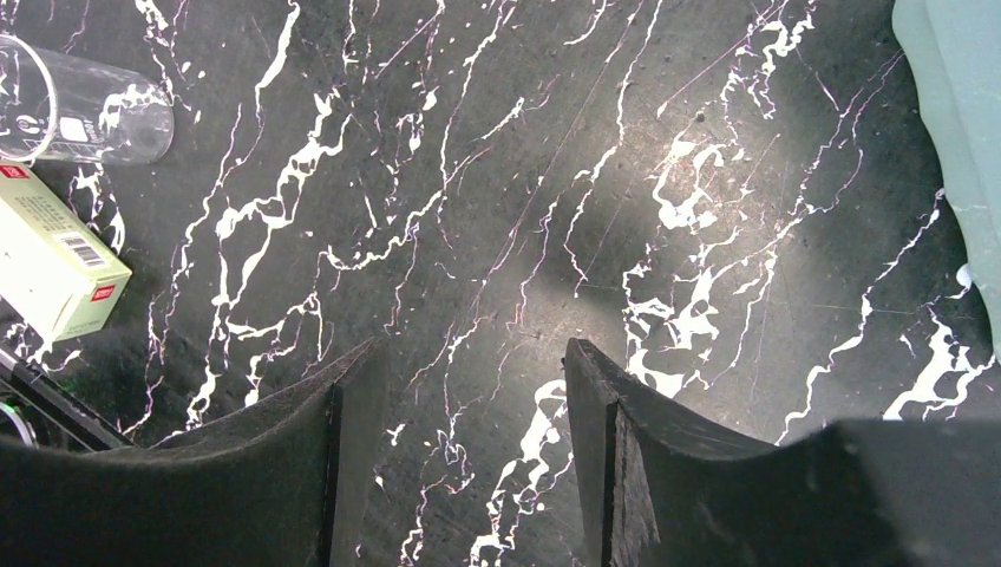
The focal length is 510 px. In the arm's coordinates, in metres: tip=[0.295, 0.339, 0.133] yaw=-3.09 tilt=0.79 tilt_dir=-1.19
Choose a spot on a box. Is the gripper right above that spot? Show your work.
Box: pixel (64, 277)
Spot straight below the gripper: (552, 294)
Gap right in the picture ≈ -0.290 m
Gap up in the picture ≈ 0.003 m
Picture right, in the arm's axes = (cos(yaw), sin(yaw)) = (cos(-3.09), sin(-3.09)) = (-0.999, -0.052)
Picture up, in the arm's axes = (-sin(yaw), cos(yaw)) = (0.052, -0.999)
Move = gap right · picture right + gap up · picture up = -0.290 · (-0.999, -0.052) + 0.003 · (0.052, -0.999) = (0.290, 0.012) m
Goal = tip + move = (0.295, 0.339) + (0.290, 0.012) = (0.585, 0.351) m
Distance to move = √(0.290² + 0.012²) = 0.290 m
Lined up (within 0.02 m)? 0.290 ≥ 0.02, so no
